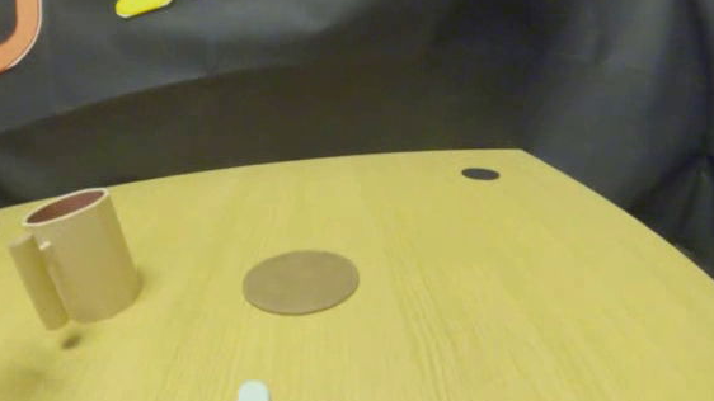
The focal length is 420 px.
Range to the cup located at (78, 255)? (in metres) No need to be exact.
The depth is 0.25 metres.
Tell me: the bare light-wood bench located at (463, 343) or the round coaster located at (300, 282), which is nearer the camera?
I'd say the bare light-wood bench.
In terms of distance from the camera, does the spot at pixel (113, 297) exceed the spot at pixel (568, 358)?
yes
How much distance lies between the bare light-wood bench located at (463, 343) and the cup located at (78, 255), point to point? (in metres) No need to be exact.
It's about 0.29 metres.
